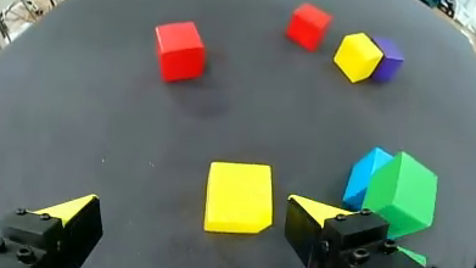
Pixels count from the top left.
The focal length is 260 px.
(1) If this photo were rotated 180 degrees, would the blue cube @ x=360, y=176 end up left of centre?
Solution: Yes
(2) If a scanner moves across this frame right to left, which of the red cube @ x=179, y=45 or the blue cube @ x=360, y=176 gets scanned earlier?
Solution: The blue cube
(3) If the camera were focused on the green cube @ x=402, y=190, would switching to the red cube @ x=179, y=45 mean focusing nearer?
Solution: No
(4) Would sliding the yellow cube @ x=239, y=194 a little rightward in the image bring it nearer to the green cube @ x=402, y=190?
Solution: Yes
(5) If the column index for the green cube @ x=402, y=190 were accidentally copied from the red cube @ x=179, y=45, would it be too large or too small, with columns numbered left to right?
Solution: Too small
